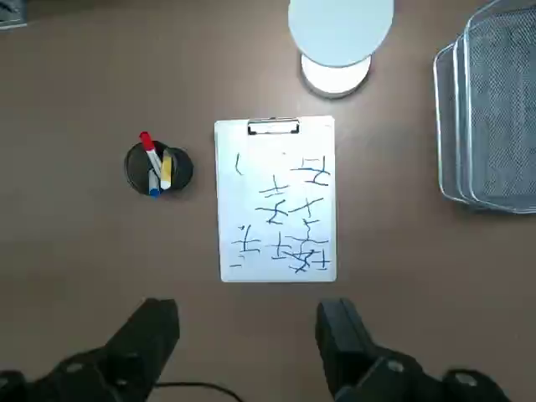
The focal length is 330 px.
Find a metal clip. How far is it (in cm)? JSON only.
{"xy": [274, 126], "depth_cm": 59.6}
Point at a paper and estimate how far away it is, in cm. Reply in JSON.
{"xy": [277, 202], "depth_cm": 60.9}
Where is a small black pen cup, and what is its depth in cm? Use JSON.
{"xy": [157, 168], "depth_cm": 53.3}
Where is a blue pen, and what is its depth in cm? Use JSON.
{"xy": [154, 187], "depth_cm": 50.6}
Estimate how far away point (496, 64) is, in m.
0.478
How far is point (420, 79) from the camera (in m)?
0.572
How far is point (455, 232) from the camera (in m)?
0.590
